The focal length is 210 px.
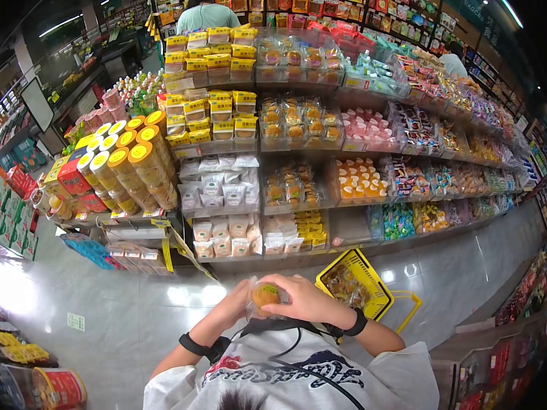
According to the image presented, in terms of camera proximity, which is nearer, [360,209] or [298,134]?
[298,134]

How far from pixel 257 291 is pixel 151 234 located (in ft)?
2.292

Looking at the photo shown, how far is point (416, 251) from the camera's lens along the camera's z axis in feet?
5.136

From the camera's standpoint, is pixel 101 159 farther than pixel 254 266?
No

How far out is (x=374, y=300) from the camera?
1032mm

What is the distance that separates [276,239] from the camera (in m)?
0.879

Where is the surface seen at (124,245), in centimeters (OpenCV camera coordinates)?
(-74.1, 20.1, 84.8)

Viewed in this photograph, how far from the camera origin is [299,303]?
12.75 inches

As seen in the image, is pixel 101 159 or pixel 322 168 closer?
pixel 101 159

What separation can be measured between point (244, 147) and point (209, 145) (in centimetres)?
11.9

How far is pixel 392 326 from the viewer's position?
1212 millimetres

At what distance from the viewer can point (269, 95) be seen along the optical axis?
0.735 meters

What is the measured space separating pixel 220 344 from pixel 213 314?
0.090 m

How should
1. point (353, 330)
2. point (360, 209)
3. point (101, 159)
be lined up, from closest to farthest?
point (353, 330) → point (101, 159) → point (360, 209)

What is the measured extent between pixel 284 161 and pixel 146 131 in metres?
0.565

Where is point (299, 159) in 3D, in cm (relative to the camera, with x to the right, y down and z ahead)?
(11.1, -19.5, 87.8)

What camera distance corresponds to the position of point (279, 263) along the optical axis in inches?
49.69

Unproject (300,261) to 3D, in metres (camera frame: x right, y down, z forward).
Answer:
(0.177, 0.360, 1.315)

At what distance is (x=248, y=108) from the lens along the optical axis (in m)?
0.623

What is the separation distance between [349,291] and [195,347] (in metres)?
0.988

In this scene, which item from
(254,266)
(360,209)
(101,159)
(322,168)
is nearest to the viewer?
(101,159)

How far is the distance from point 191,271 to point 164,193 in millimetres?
884

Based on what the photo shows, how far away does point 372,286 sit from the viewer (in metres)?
1.031
